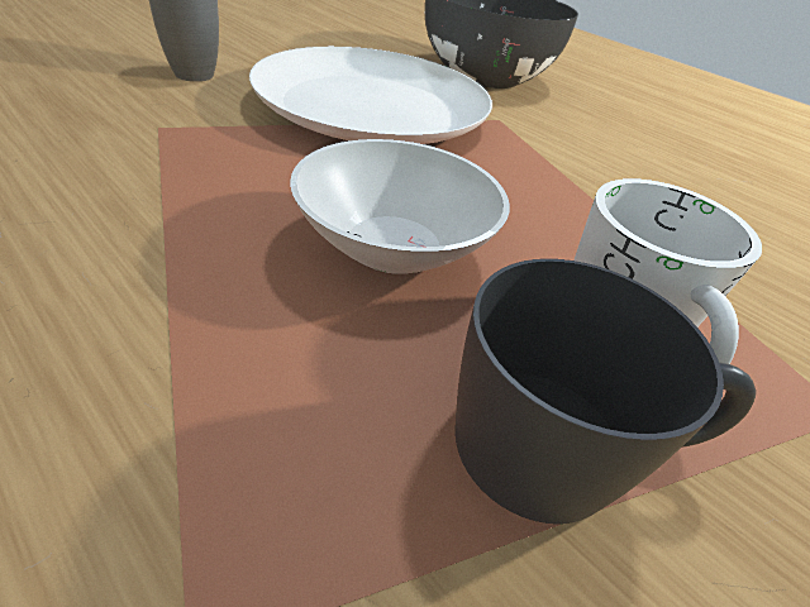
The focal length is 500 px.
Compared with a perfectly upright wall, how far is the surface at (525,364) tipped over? 9 degrees
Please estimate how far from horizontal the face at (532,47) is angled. 79 degrees
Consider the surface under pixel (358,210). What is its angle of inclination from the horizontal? 43 degrees
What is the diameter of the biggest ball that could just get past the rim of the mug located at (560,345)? 8.6 cm
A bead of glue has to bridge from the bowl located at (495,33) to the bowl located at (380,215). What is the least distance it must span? 26.2 cm
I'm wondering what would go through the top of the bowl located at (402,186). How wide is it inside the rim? 12.5 cm
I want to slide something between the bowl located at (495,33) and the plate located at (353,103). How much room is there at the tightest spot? 2.1 cm
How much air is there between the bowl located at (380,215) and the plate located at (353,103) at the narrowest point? 5.6 cm
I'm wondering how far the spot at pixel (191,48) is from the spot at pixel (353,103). 15.9 cm
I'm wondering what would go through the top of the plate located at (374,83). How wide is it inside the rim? 23.1 cm
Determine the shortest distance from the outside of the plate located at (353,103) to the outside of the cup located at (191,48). 4.5 cm
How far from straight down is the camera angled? 49 degrees
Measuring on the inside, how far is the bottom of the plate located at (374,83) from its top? 2.2 cm
